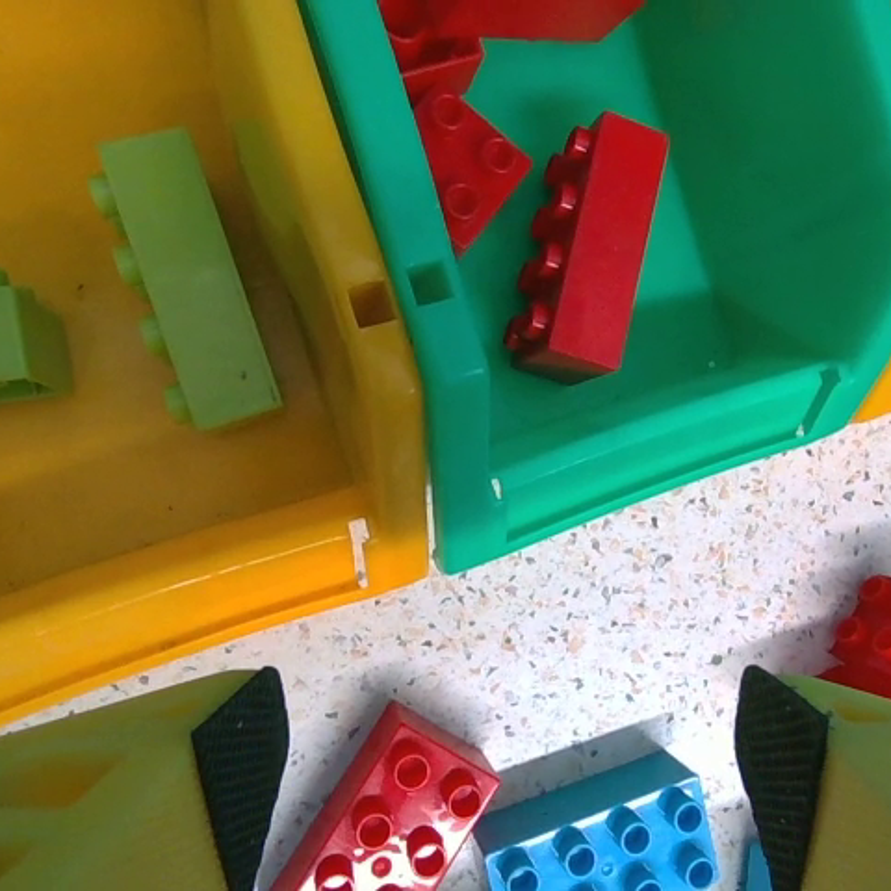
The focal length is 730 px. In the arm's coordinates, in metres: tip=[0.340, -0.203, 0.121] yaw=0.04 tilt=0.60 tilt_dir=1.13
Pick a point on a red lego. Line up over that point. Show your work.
Red lego: pixel (383, 817)
Spot straight below the gripper: (394, 591)
Offset right in the image ≈ -0.005 m
Offset up in the image ≈ -0.051 m
Image right, in the arm's axes = (cos(yaw), sin(yaw)) = (cos(0.04), sin(0.04)) = (0.999, 0.040)
Image up, in the arm's axes = (-sin(yaw), cos(yaw)) = (-0.040, 0.999)
Move = offset right × image right + offset up × image up = -0.005 × (0.999, 0.040) + (-0.051) × (-0.040, 0.999) = (-0.003, -0.051) m
New position = tip + move = (0.340, -0.203) + (-0.003, -0.051) = (0.337, -0.254) m
Distance to move = √((-0.003)² + (-0.051)²) = 0.051 m
Lined up before the move (within 0.02 m)? 0.051 ≥ 0.02, so no
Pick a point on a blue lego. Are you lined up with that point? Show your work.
Blue lego: pixel (596, 838)
Spot straight below the gripper: (394, 591)
Offset right in the image ≈ 0.051 m
Offset up in the image ≈ -0.065 m
Image right, in the arm's axes = (cos(yaw), sin(yaw)) = (cos(0.04), sin(0.04)) = (0.999, 0.040)
Image up, in the arm's axes = (-sin(yaw), cos(yaw)) = (-0.040, 0.999)
Move = offset right × image right + offset up × image up = 0.051 × (0.999, 0.040) + (-0.065) × (-0.040, 0.999) = (0.054, -0.063) m
New position = tip + move = (0.340, -0.203) + (0.054, -0.063) = (0.394, -0.266) m
Distance to move = √(0.054² + (-0.063)²) = 0.083 m
Lined up (within 0.02 m)? 0.083 ≥ 0.02, so no
